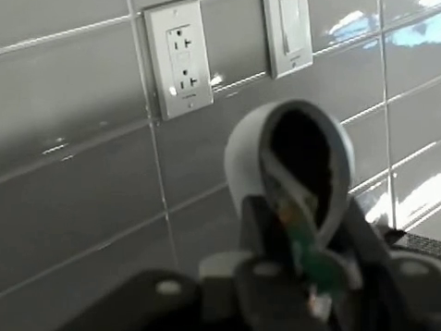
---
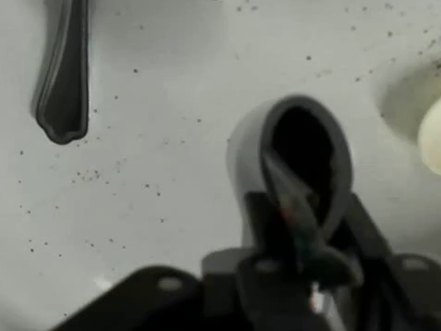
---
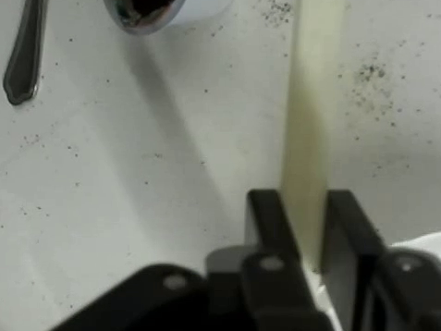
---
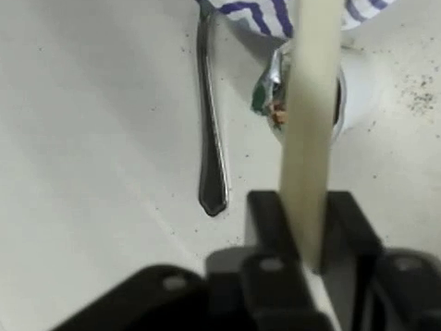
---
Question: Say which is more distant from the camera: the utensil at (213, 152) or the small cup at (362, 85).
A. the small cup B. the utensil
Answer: B.

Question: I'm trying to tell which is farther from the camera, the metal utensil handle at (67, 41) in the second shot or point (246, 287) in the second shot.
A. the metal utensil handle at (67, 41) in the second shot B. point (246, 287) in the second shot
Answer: A.

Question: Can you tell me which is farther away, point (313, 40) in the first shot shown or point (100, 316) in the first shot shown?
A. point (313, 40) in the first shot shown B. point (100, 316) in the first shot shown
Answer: A.

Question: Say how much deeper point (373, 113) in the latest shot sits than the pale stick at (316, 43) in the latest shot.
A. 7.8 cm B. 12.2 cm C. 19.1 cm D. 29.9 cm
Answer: C.

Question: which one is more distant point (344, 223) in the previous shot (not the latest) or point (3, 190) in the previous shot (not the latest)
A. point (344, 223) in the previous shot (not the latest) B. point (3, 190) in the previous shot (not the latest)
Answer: B.

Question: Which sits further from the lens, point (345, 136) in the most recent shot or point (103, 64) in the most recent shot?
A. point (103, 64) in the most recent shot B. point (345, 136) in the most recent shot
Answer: A.

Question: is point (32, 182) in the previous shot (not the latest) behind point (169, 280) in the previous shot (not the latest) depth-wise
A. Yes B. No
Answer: A.

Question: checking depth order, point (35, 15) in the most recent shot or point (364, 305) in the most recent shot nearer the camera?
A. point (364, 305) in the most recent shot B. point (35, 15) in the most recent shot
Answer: A.

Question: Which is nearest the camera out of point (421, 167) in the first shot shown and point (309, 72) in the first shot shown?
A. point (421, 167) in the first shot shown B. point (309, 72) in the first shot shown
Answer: B.

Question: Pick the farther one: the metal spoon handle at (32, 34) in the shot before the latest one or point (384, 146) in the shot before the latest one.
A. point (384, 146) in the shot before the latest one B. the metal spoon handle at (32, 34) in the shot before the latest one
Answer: B.

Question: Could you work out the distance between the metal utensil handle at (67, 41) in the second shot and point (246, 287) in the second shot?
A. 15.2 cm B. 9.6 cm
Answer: A.

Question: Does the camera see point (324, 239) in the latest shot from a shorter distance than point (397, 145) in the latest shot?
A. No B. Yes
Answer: B.

